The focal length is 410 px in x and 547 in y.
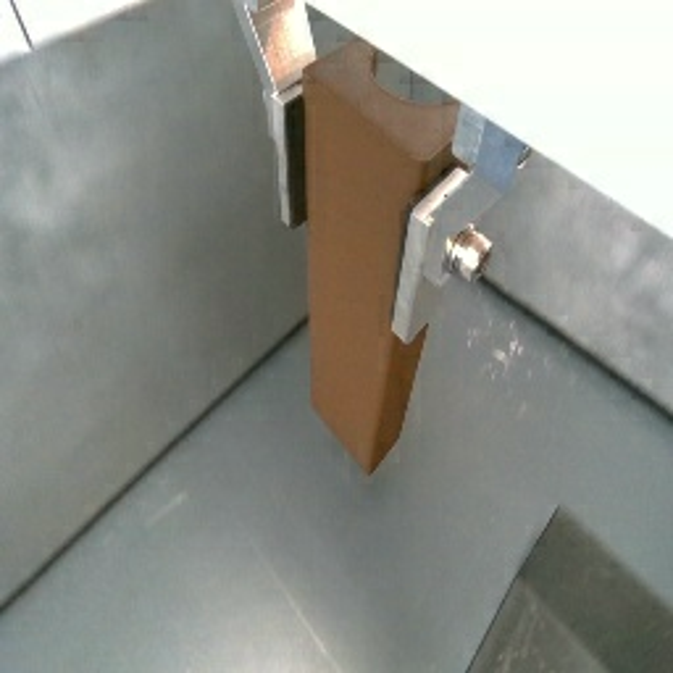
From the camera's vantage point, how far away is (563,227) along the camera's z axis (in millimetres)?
324

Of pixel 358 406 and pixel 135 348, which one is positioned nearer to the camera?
pixel 358 406

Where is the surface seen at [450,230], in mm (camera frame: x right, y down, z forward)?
(32, -22, 108)

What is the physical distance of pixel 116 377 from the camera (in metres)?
0.274

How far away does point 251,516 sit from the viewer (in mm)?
272

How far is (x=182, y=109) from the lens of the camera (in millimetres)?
294

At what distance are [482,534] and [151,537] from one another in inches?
8.41

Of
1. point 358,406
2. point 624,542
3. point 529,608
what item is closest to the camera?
point 358,406

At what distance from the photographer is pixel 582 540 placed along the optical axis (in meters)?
0.222

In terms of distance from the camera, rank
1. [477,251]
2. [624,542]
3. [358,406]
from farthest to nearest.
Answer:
1. [624,542]
2. [358,406]
3. [477,251]

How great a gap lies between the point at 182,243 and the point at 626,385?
33.9 centimetres

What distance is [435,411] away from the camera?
0.305 m

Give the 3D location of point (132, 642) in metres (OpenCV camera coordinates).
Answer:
(-0.114, 0.133, 0.238)

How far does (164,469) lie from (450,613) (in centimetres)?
20.1

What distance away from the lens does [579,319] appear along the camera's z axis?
317 mm

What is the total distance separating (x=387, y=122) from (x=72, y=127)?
9.44 inches

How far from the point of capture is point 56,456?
0.257m

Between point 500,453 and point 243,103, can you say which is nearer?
point 500,453

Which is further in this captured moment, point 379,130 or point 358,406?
point 358,406

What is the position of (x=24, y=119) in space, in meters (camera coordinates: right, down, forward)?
(-0.186, -0.101, 0.250)

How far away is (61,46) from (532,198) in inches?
13.80

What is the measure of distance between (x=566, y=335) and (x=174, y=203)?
12.05 inches

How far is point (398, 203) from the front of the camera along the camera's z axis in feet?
0.387
